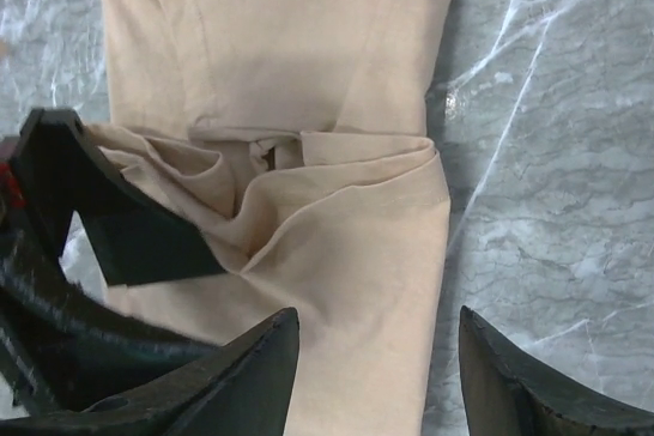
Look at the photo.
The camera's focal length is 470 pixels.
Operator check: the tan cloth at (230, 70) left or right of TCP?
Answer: left
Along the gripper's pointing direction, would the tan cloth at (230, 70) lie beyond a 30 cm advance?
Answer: no
